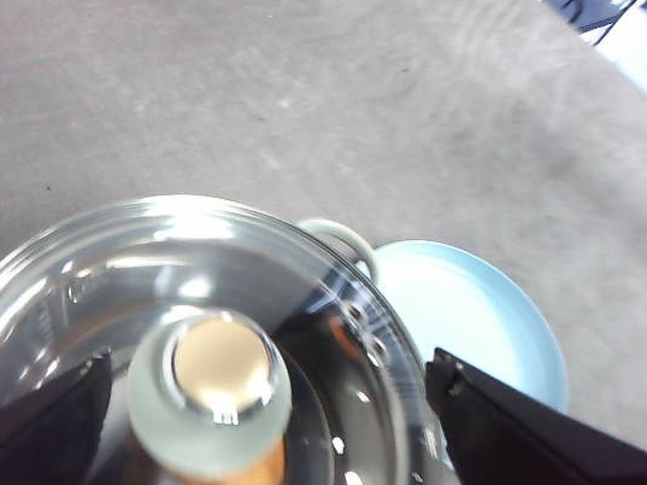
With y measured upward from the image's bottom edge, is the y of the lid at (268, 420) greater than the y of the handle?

no

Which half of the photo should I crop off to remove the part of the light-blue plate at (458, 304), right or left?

right

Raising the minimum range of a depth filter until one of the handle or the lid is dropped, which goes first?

the lid

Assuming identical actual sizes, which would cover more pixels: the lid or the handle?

the lid

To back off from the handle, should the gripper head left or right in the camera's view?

left

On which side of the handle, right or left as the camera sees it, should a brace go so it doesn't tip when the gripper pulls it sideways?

left

